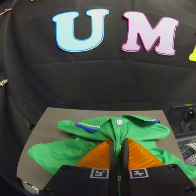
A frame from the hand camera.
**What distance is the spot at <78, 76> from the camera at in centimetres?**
68.9

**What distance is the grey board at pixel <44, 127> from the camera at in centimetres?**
28.8

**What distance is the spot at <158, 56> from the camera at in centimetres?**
56.6

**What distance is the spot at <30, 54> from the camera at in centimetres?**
58.3

